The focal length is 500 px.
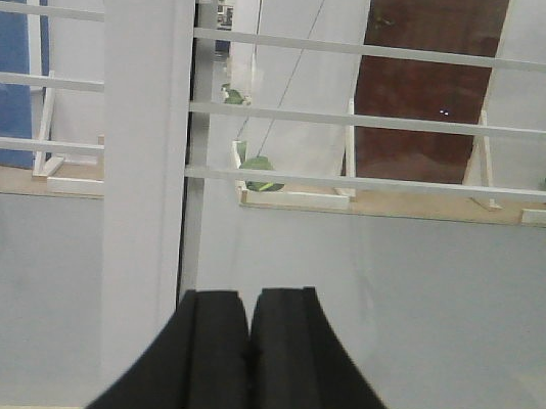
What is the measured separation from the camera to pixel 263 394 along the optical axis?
8.0 centimetres

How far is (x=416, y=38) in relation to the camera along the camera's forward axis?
1.593 feet

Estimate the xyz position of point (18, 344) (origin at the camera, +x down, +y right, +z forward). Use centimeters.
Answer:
(16.0, -29.1, 57.3)

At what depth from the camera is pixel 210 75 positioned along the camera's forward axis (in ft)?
1.550

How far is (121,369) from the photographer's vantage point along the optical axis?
22.16 inches

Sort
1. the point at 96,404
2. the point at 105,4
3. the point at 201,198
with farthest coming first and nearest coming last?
the point at 201,198
the point at 105,4
the point at 96,404

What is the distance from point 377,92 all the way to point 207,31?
17.4 centimetres

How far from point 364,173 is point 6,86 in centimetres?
35.8

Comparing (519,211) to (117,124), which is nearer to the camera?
(117,124)

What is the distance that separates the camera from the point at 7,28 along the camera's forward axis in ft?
1.477

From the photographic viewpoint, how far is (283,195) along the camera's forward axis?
0.525m

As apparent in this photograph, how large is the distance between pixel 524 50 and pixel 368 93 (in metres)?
0.153

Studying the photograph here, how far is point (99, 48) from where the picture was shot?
0.465 meters

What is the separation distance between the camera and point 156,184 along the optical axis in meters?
0.492

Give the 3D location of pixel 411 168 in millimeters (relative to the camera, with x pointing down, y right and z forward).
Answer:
(-37, 141, 529)

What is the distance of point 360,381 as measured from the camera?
3.37 inches

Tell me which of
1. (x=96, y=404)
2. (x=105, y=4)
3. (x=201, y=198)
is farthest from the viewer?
(x=201, y=198)

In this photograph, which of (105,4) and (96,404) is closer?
(96,404)

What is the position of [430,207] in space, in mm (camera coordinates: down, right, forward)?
(2, 166, 545)

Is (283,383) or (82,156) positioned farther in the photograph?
(82,156)

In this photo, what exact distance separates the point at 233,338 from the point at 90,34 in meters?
0.439

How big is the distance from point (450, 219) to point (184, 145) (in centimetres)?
29.2

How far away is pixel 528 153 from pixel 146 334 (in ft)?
1.455
